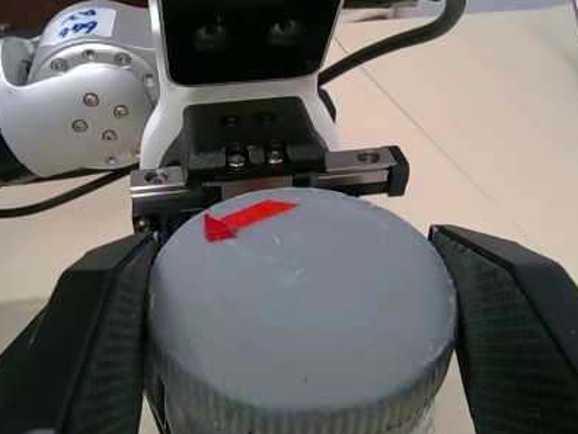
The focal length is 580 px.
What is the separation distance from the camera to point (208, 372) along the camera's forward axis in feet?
0.252

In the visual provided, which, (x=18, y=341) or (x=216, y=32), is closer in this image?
(x=18, y=341)

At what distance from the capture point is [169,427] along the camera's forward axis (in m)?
0.094

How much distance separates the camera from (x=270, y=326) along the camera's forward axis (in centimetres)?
8.2

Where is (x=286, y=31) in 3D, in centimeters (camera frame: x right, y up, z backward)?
(-0.1, 4.4, -13.4)

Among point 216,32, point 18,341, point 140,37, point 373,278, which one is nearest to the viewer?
point 18,341

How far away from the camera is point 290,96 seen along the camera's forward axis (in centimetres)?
16.2

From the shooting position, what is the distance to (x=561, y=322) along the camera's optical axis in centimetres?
7.0

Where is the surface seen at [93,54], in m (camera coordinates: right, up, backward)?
(-0.069, 0.057, -0.196)

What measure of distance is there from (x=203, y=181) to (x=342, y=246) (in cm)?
5.8

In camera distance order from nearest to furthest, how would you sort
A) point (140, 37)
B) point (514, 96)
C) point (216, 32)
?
1. point (216, 32)
2. point (140, 37)
3. point (514, 96)

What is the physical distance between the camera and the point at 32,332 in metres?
0.069

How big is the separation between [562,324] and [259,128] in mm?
98

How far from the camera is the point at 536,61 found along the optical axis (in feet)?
2.253

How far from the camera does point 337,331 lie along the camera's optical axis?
8.2cm

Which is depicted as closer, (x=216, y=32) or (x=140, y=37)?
(x=216, y=32)

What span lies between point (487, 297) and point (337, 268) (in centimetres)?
2.2

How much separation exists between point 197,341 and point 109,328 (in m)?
0.013

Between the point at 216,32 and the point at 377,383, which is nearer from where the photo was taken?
the point at 377,383

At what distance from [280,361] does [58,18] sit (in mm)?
182

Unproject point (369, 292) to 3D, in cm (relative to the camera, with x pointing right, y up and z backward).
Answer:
(1.2, -1.1, -8.7)

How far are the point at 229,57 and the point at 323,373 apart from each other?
0.089 meters

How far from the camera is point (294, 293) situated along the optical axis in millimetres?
86
